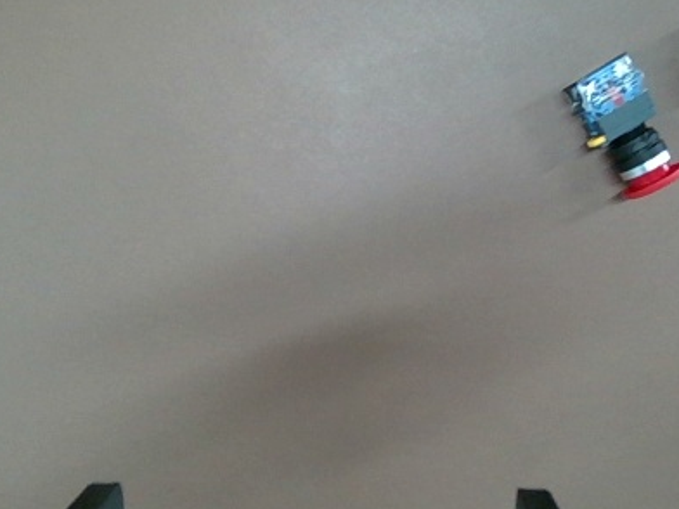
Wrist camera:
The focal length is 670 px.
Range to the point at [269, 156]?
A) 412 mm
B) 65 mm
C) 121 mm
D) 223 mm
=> A
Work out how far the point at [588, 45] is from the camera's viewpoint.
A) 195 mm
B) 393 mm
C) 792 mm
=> B
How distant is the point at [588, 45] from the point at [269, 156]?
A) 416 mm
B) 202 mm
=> B
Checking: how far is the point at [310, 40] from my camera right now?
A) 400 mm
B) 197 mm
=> A
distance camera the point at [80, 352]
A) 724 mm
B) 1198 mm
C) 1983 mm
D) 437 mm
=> D
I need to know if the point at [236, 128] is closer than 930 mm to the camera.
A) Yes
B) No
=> A
